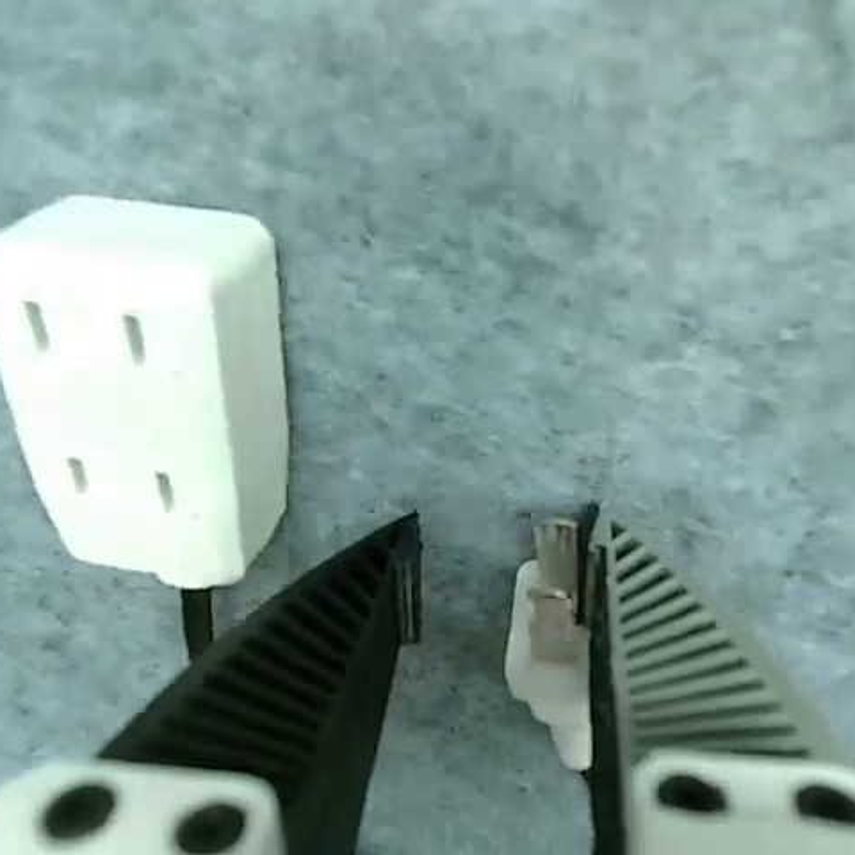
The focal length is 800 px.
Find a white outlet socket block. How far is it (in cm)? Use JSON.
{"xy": [132, 319], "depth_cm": 9.1}
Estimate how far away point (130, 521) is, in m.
0.109
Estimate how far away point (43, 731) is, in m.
0.174
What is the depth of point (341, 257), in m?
0.103
